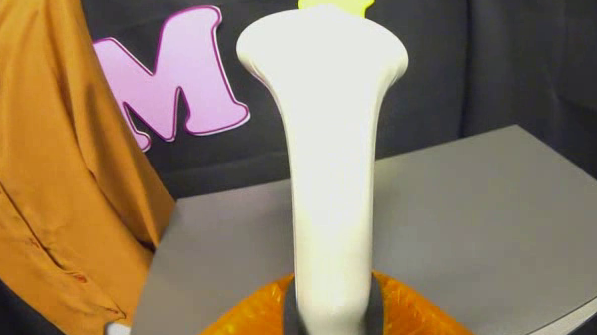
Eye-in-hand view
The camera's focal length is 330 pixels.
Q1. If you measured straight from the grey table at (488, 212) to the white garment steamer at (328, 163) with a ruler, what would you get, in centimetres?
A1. 26.3 cm

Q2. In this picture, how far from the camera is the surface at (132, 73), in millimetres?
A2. 635 mm

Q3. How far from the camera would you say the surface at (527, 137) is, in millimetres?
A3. 386 mm

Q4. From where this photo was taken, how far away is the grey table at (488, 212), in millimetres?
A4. 298 mm

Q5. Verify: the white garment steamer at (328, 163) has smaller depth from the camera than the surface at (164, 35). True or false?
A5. true

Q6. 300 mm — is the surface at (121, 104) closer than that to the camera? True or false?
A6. false

